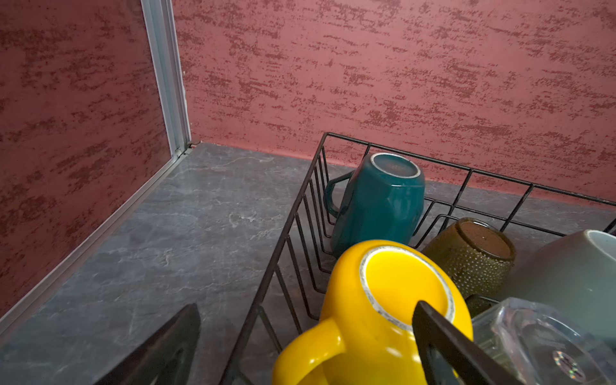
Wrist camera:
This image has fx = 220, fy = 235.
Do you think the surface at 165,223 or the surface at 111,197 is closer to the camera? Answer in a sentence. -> Looking at the surface at 165,223 and the surface at 111,197, the camera sits closer to the surface at 165,223.
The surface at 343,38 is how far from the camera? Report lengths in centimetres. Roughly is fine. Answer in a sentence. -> The surface at 343,38 lies at roughly 38 centimeters from the camera.
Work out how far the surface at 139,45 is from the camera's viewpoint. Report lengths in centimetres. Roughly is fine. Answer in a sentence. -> Measured from the camera, the surface at 139,45 is 35 centimeters away.
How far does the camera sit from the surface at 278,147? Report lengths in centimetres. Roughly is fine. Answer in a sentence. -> From the lens, the surface at 278,147 is about 51 centimeters away.
